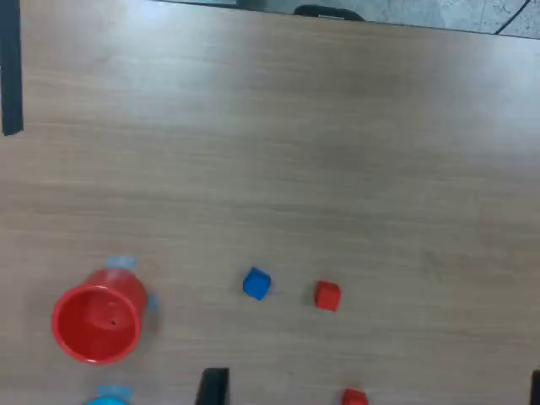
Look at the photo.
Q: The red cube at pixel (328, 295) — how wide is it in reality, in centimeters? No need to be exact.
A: 3 cm wide.
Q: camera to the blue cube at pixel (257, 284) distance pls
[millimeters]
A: It's about 608 mm away.
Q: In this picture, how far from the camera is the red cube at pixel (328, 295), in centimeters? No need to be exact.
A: 62 cm, roughly.
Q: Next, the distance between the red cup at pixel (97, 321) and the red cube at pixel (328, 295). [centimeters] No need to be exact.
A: 28 cm
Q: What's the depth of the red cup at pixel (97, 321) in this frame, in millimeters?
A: About 635 mm.
